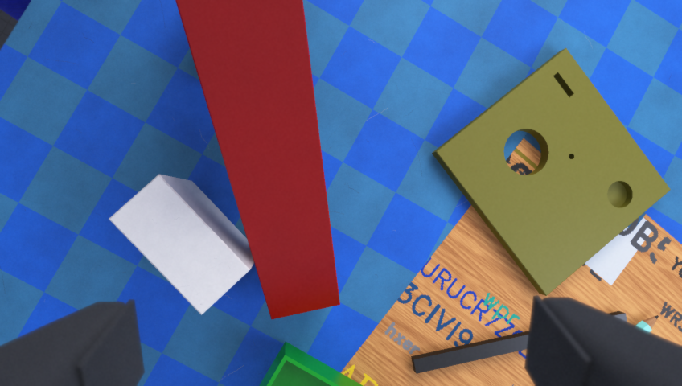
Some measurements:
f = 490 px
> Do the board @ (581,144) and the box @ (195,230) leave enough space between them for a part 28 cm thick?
nope
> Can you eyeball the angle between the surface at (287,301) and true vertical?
around 47 deg
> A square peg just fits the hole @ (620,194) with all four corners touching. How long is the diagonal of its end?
around 2 cm
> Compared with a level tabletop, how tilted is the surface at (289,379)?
around 0 deg
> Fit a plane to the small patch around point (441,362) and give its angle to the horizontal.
around 0 deg
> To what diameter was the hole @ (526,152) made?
around 4 cm
